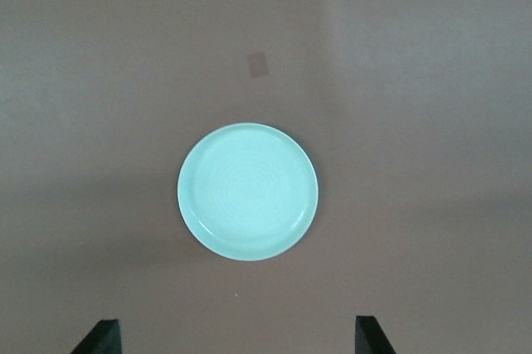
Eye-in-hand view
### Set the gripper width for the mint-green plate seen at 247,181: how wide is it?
18.8 cm

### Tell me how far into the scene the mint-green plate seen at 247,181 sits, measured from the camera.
53.4 cm

